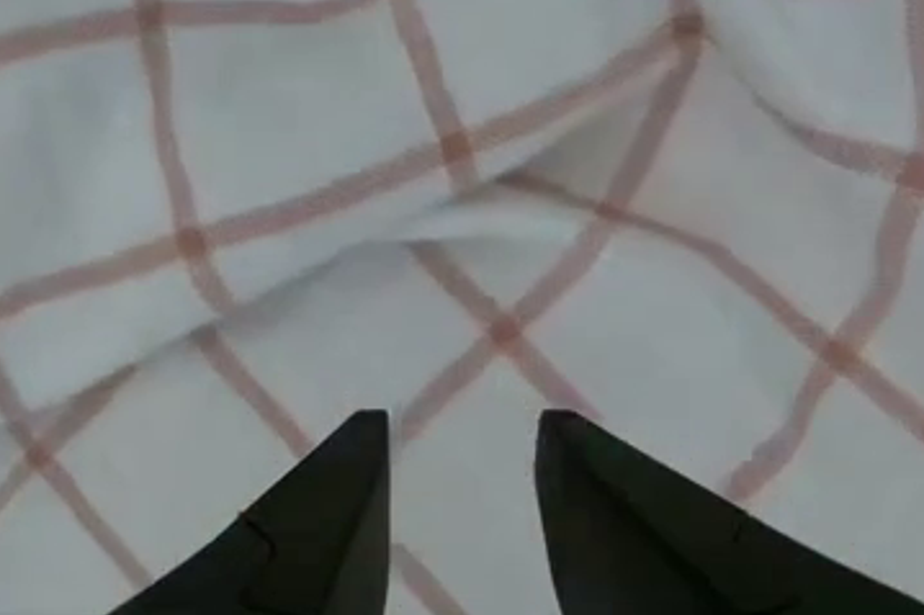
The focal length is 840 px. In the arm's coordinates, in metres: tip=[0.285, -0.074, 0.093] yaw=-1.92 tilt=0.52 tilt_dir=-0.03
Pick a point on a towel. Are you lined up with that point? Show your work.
Towel: pixel (462, 137)
Going straight down, the gripper lands at: (512, 438)
Error right in the picture ≈ -0.011 m
Error up in the picture ≈ 0.074 m
Picture right, in the arm's axes = (cos(yaw), sin(yaw)) = (cos(-1.92), sin(-1.92)) = (-0.342, -0.940)
Picture up, in the arm's axes = (-sin(yaw), cos(yaw)) = (0.940, -0.342)
Move = error right * picture right + error up * picture up = -0.011 * (-0.342, -0.940) + 0.074 * (0.940, -0.342) = (0.073, -0.015) m
Target = tip + move = (0.285, -0.074) + (0.073, -0.015) = (0.358, -0.089) m
Distance to move = sqrt(0.073^2 + (-0.015)^2) = 0.075 m
Lined up (within 0.02 m)? 0.075 >= 0.02, so no
